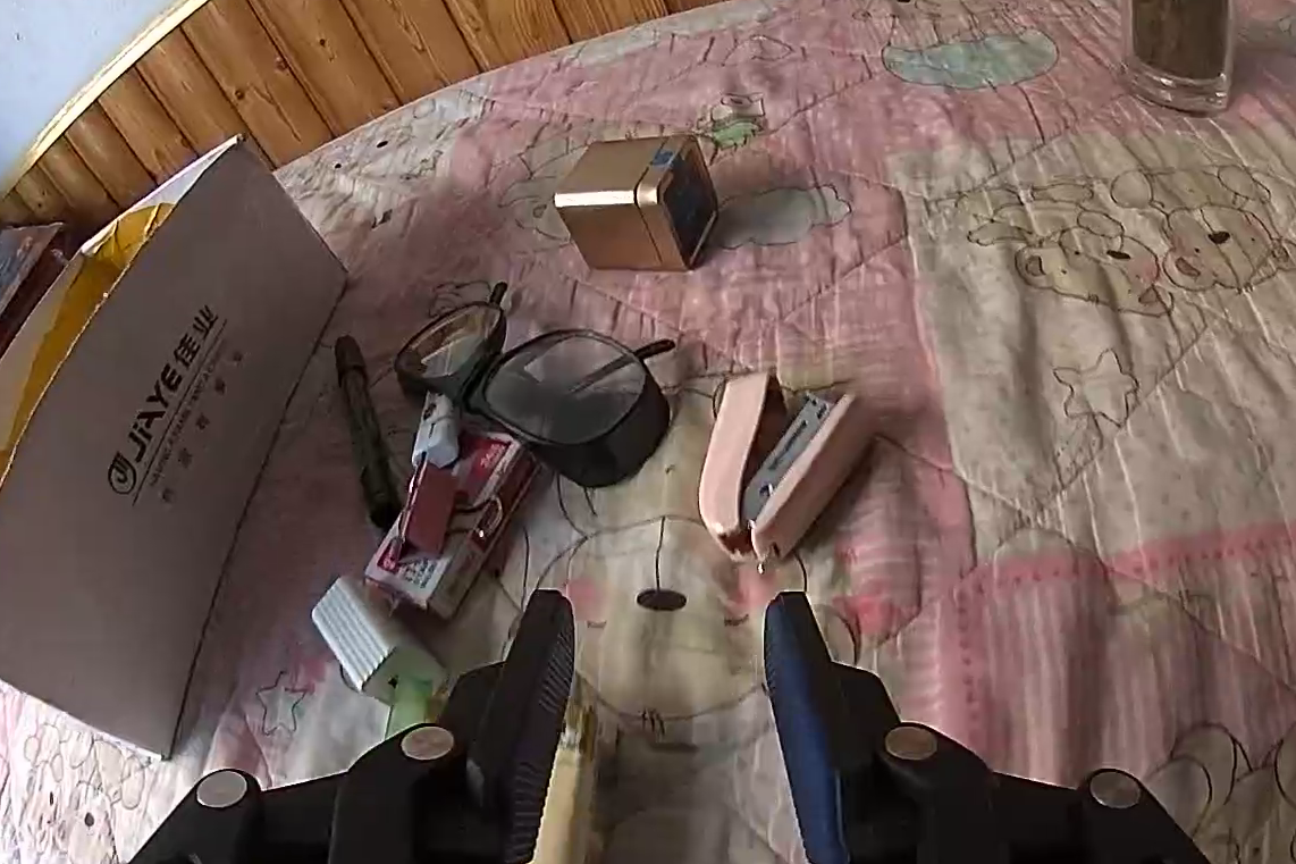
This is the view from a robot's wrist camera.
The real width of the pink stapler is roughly 0.042 metres.
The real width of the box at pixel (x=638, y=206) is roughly 0.070 metres.
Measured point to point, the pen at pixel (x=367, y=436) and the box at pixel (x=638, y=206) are 0.153 metres apart.
